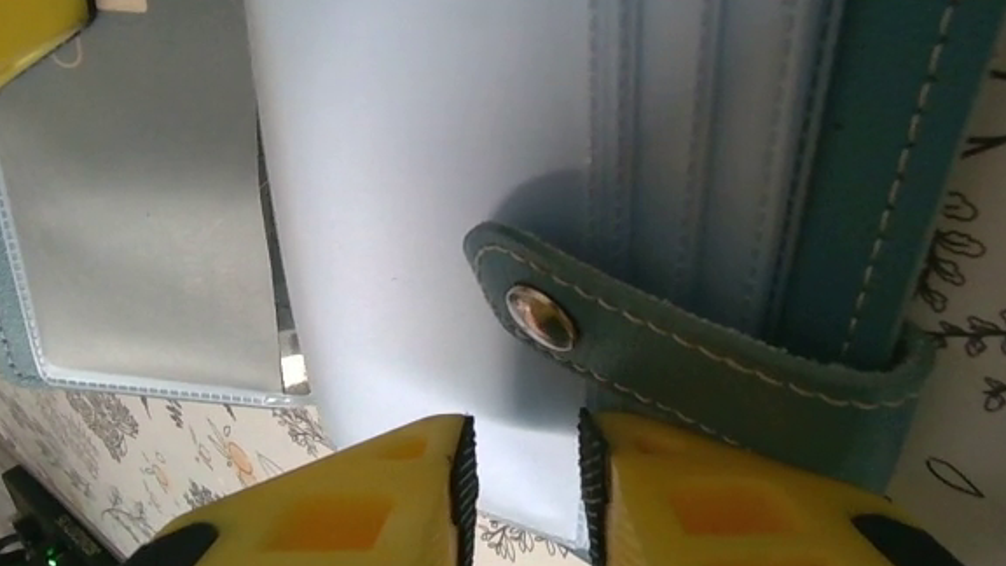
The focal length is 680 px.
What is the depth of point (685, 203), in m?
0.070
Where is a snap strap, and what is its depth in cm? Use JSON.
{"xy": [657, 350], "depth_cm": 7.0}
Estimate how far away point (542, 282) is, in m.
0.074
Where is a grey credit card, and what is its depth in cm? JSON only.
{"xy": [126, 201], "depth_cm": 11.6}
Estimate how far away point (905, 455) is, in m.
0.075
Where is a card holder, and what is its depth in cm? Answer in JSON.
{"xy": [902, 114], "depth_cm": 5.9}
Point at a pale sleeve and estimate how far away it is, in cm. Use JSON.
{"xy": [421, 114], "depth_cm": 7.8}
